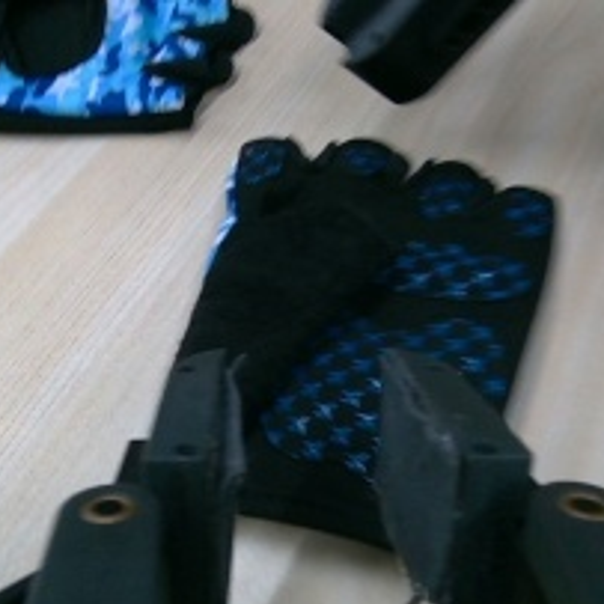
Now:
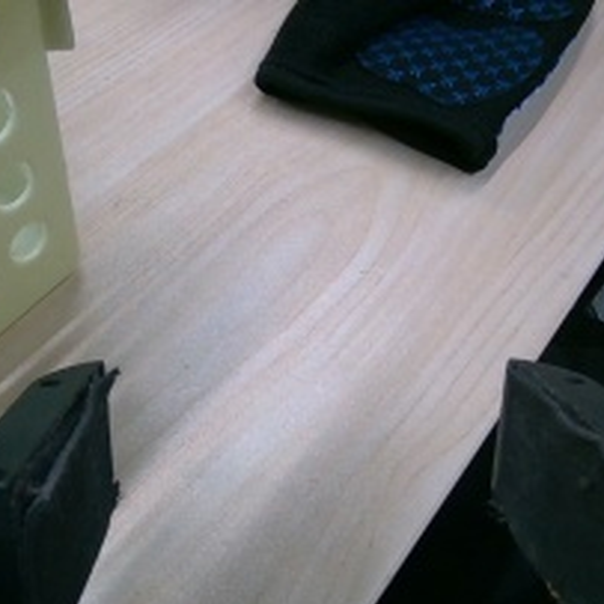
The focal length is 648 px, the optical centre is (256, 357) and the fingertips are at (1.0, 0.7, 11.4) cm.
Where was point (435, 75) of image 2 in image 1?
[367, 439]
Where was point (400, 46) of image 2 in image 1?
[315, 393]
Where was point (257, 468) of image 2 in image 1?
out of view
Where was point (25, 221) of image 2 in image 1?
out of view
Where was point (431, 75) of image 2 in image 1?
[361, 438]
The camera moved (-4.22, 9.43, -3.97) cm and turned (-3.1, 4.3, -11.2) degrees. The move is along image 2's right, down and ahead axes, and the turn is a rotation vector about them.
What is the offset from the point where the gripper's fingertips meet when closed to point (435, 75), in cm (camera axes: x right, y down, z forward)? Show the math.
Match in image 1: (367, 439)
Lens distortion: small
Corrected for the turn = (367, 439) rotated by (3.1, -4.3, 11.2) degrees = (303, 418)
Parallax in y = 418 - 75 = 343 px
Pixels from centre = 418 - 357 = 61 px
Depth = (focal length · move down - pixels from centre · move ahead) / parallax = (648 · 9.43 - 61 · (-3.97)) / 343 = (6110.64 - (-242.17)) / 343 = 6352.81 / 343 = 18.5 cm
Right of the camera = (x - centre x) · depth / focal length = (435 - 256) · 18.5 / 648 = 5.1 cm
Down from the camera = (y - centre y) · depth / focal length = (75 - 357) · 18.5 / 648 = -8.1 cm
Offset = (right, down, depth) - fingertips = (5.1, -8.1, 18.5) - (1.0, 0.7, 11.4) = (4.1, -8.8, 7.1) cm
Between the fingers? no
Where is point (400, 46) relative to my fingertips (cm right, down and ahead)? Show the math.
Match in image 1: (315, 393)
Lens distortion: small
Corrected for the turn = (315, 393) rotated by (3.1, -4.3, 11.2) degrees = (262, 364)
Parallax in y = 364 - 46 = 318 px
Pixels from centre = 364 - 357 = 7 px
Depth = (focal length · move down - pixels from centre · move ahead) / parallax = (648 · 9.43 - 7 · (-3.97)) / 318 = (6110.64 - (-27.79)) / 318 = 6138.43 / 318 = 19.3 cm
Right of the camera = (x - centre x) · depth / focal length = (400 - 256) · 19.3 / 648 = 4.3 cm
Down from the camera = (y - centre y) · depth / focal length = (46 - 357) · 19.3 / 648 = -9.3 cm
Offset = (right, down, depth) - fingertips = (4.3, -9.3, 19.3) - (1.0, 0.7, 11.4) = (3.3, -10.0, 7.9) cm
Between the fingers? no
